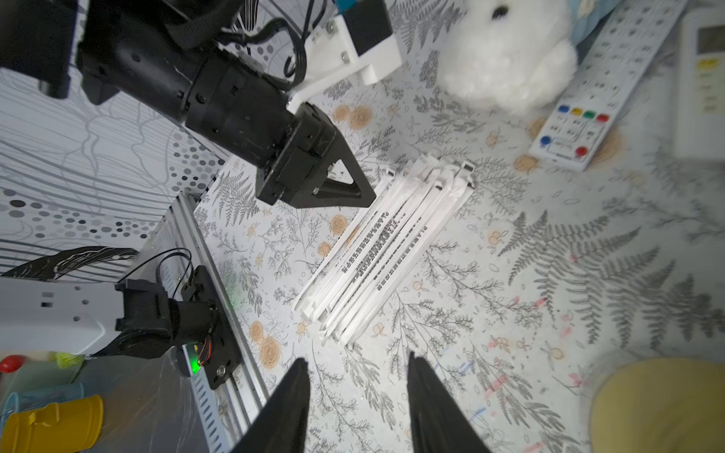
Would a rightward swipe starting at the long remote, as seen by the camera, head toward the soft toy? Answer: No.
Which direction, right or left, would the soft toy need to go to end up on the other side of the long remote as seen by the camera? Answer: Right.
